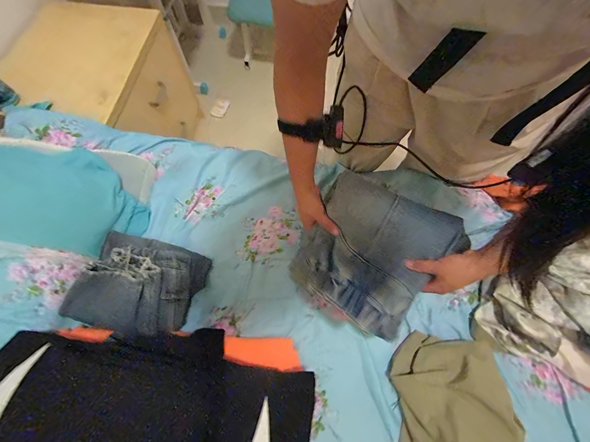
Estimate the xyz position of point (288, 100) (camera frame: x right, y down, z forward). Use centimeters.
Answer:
(-1.0, -18.1, 38.4)

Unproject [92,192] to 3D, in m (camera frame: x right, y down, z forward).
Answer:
(-0.438, -0.061, 0.551)

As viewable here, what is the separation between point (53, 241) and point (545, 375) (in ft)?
3.237

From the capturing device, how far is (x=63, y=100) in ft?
2.196

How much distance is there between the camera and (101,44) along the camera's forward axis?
28.63 inches

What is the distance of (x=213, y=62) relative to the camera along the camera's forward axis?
1406mm

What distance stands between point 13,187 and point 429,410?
0.887 metres

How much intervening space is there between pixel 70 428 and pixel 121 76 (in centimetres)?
82.5

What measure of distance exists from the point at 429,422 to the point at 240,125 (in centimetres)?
120.4

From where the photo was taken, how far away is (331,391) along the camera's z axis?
1.634 ft

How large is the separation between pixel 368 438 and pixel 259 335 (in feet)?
0.893

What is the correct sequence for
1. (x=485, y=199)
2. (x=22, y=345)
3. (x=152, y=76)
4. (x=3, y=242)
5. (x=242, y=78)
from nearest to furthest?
(x=22, y=345), (x=3, y=242), (x=485, y=199), (x=152, y=76), (x=242, y=78)

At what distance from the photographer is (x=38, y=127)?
0.574 m

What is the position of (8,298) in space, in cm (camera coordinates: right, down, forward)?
(-49.2, 13.3, 43.8)

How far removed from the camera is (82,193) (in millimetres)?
542

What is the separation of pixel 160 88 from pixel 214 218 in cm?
56.0

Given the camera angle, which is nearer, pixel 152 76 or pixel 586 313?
pixel 586 313

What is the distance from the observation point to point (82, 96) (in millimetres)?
691

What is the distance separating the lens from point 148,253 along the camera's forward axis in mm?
476

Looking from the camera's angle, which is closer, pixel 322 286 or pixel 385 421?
pixel 322 286

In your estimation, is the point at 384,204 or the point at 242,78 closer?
the point at 384,204

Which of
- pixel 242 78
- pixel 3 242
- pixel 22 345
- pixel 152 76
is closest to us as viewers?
pixel 22 345

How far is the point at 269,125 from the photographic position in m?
1.223
